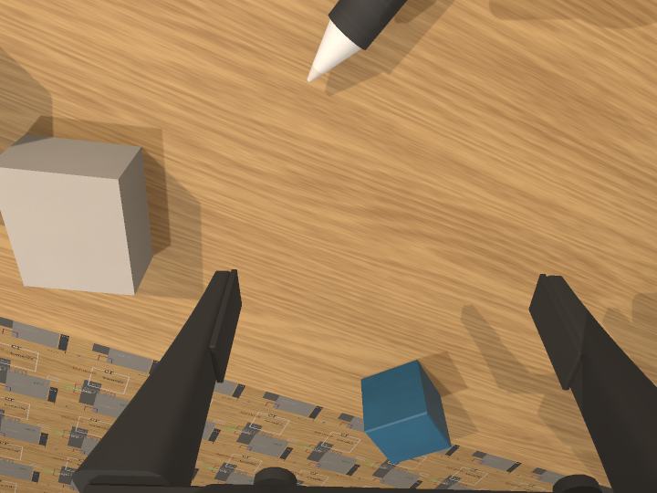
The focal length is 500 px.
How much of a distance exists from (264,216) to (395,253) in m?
0.07

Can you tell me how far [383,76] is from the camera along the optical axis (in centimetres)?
19.3

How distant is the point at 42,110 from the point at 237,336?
5.72 inches

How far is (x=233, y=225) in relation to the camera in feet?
0.77

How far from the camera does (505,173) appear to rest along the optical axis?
0.717 feet

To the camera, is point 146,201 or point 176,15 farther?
point 146,201

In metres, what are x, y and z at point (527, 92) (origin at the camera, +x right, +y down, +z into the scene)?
(0.079, -0.061, 0.197)

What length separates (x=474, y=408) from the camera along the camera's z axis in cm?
31.6

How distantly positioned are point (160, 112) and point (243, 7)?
2.13 inches

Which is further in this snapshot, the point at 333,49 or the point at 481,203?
the point at 481,203

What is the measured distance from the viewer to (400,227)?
23.5 cm

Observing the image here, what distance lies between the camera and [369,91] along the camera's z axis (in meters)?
0.20

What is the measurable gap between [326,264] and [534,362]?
0.14 meters

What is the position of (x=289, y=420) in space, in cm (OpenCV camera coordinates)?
(-12.0, 53.6, 153.3)

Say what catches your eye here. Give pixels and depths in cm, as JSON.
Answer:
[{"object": "block", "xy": [77, 214], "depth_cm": 19.6}]

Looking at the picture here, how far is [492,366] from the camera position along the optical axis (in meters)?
0.29

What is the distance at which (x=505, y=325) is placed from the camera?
273mm

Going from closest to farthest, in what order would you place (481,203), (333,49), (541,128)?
1. (333,49)
2. (541,128)
3. (481,203)
